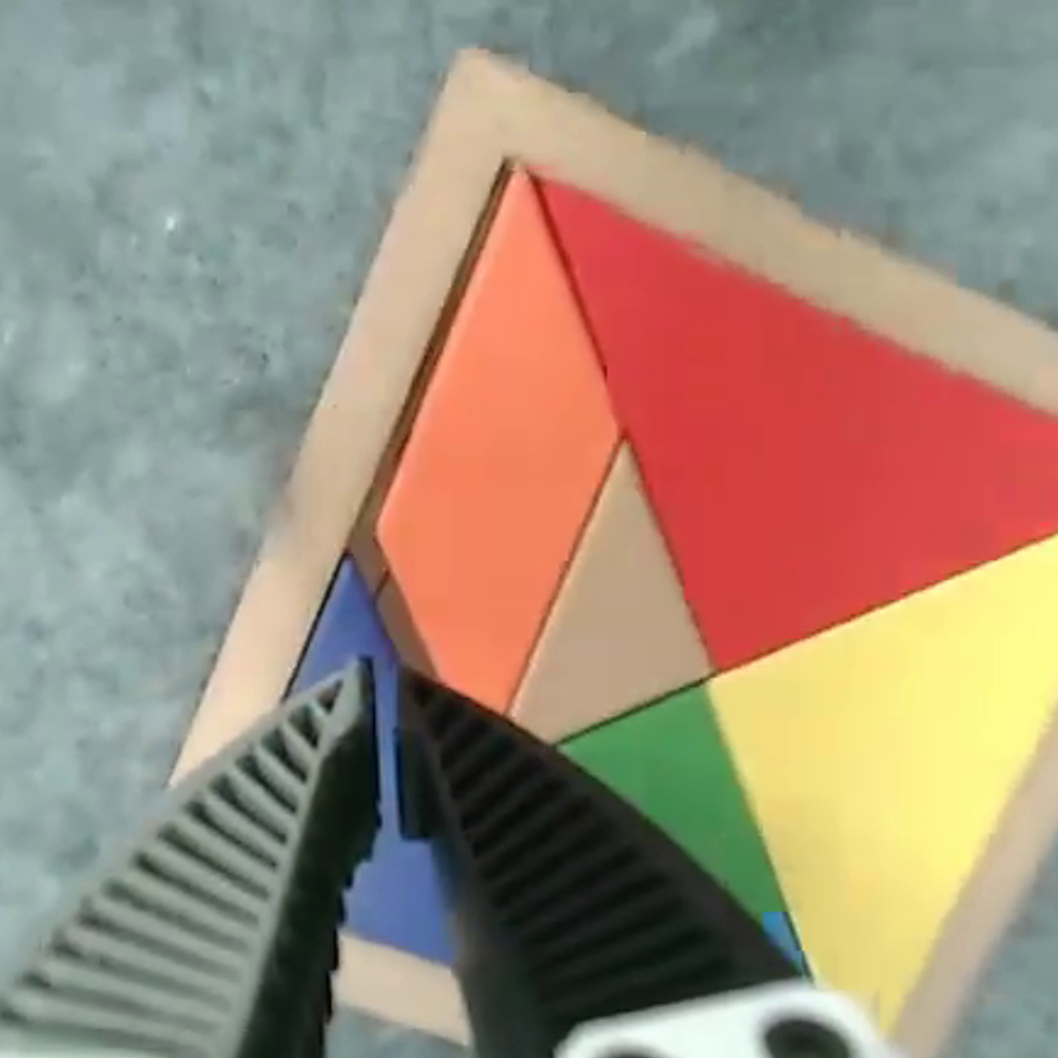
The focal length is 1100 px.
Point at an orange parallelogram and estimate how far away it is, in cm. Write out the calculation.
Pixel: (503, 476)
Edge pixels: (420, 405), (602, 480)
Span in the image = sqrt((602 - 420)^2 + (480 - 405)^2) = 197 px
Physical span: about 2.7 cm
Distance = focal length * physical span / span in the image = 1100 * 2.7 / 197 = 15.1 cm
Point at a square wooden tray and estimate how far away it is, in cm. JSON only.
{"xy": [856, 284], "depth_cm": 15.2}
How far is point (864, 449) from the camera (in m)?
0.153
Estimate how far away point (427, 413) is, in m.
0.149
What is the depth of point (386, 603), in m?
0.152
